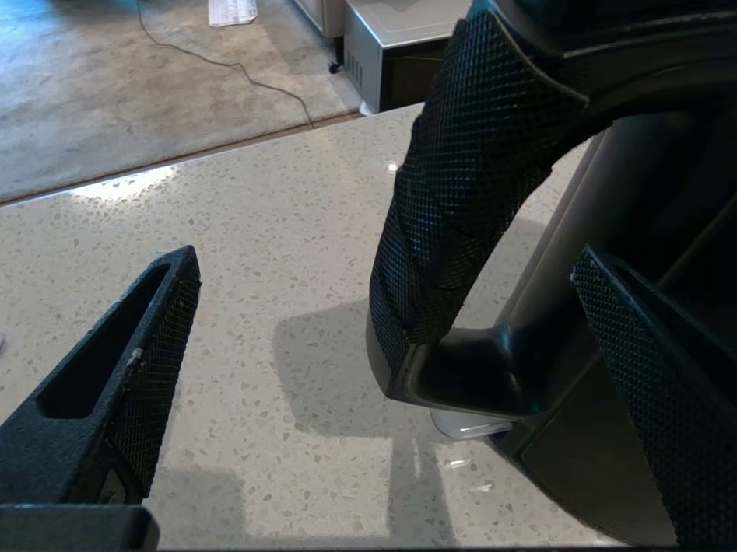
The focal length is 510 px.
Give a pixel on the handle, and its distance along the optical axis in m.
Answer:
(460, 206), 0.108 m

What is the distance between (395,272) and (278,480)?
0.401ft

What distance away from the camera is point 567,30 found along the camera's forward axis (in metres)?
0.088

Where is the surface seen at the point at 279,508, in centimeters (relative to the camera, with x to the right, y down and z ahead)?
(-3.6, 9.3, 19.6)

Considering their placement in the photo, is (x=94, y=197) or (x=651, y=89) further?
(x=94, y=197)

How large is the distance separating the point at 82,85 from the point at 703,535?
6.975 ft

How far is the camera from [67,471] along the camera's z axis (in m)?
0.064

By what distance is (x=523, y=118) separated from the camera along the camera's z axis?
94mm

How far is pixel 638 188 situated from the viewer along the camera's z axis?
0.122 meters

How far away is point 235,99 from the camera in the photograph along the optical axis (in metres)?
1.701

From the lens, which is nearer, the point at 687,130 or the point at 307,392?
the point at 687,130

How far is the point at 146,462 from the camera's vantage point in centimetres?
8.5

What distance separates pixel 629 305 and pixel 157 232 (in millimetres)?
252

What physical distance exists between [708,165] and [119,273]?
260mm

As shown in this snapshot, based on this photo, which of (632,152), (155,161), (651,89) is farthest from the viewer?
(155,161)

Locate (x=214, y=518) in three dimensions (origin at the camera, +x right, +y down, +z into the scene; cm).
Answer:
(-6.1, 9.6, 19.3)

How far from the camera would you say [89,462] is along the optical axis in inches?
2.64

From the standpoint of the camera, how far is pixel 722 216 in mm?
115
